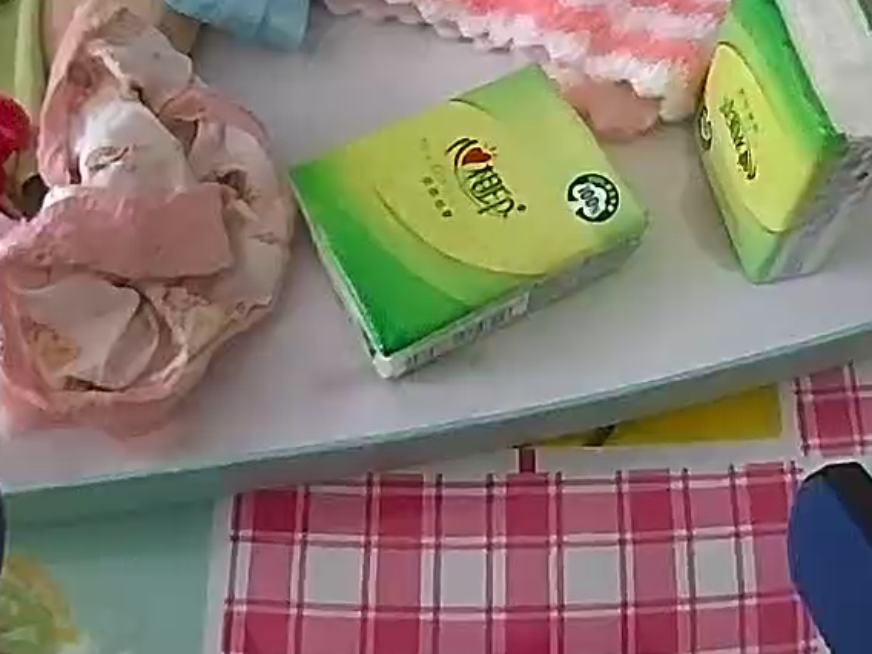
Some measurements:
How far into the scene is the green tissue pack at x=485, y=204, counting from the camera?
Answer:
19 centimeters
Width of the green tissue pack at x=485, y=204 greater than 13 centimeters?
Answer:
no
